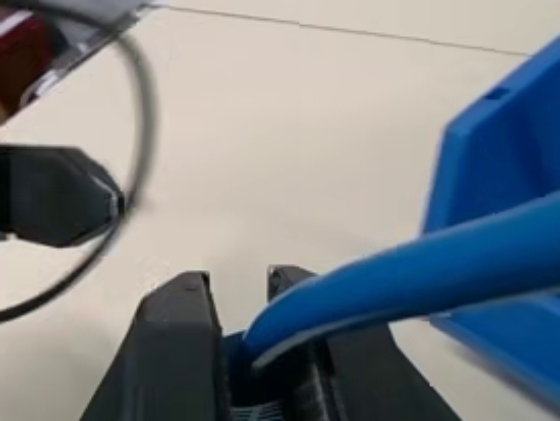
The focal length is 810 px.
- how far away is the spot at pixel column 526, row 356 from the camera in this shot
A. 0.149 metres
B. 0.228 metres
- B
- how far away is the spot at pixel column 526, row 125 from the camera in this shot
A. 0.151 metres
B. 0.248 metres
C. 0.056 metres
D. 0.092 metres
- B
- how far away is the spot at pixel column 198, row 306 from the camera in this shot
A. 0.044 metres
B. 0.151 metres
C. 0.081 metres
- C
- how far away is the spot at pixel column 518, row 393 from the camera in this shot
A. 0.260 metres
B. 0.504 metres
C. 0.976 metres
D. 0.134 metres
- A
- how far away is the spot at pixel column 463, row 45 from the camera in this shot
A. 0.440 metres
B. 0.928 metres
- A
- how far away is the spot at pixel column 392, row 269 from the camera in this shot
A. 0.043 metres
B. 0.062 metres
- B
